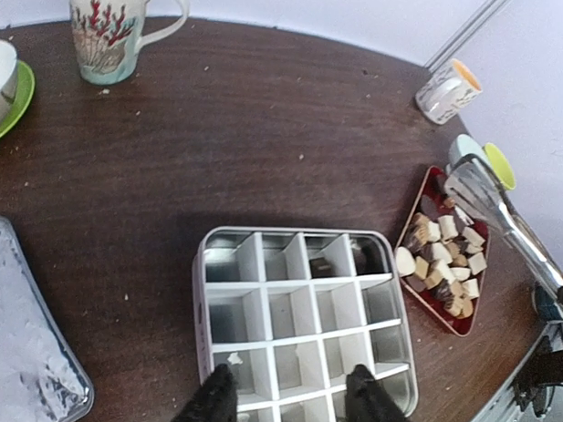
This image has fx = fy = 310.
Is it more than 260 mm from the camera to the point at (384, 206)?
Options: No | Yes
Yes
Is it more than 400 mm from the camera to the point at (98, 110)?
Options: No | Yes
No
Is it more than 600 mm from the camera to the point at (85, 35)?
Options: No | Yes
No
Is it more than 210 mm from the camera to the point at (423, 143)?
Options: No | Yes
Yes
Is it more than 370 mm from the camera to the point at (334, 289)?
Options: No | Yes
No
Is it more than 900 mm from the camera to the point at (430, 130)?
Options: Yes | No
No
